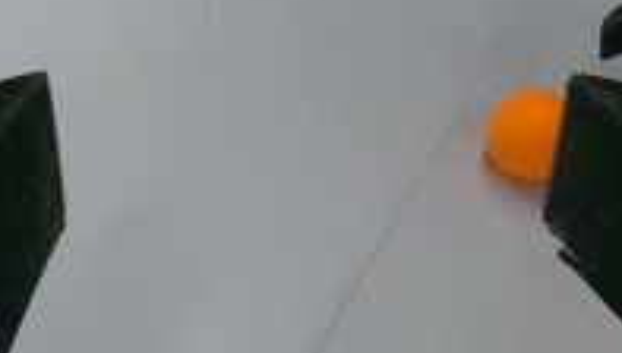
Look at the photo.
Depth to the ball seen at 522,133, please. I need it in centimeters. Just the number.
30.4
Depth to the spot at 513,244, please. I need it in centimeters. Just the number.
30.3
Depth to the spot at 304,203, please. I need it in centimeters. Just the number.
29.5
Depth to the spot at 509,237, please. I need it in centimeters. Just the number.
30.5
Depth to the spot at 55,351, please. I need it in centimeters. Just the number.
23.2
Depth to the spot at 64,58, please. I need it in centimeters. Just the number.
31.9
